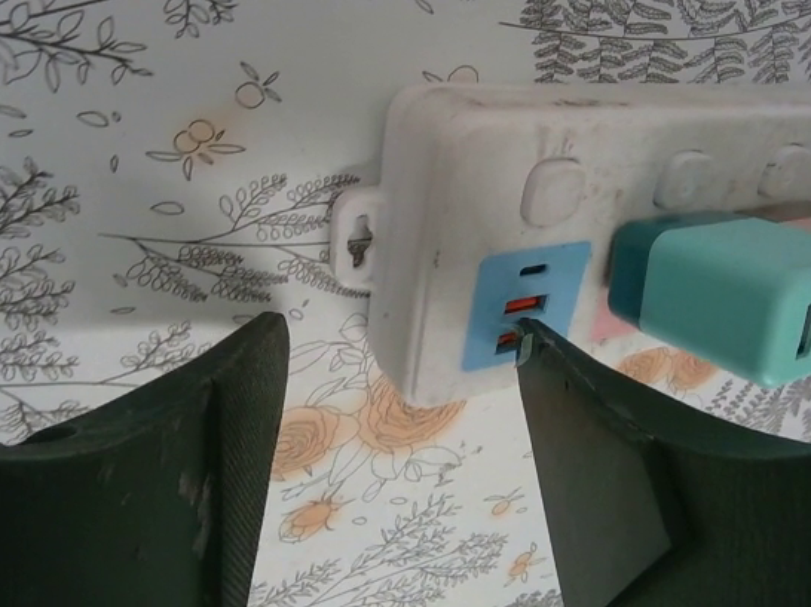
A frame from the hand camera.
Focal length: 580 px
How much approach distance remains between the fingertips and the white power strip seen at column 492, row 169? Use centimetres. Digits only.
1.0
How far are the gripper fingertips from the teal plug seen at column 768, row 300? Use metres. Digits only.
0.081
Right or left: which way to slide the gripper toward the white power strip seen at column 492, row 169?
right
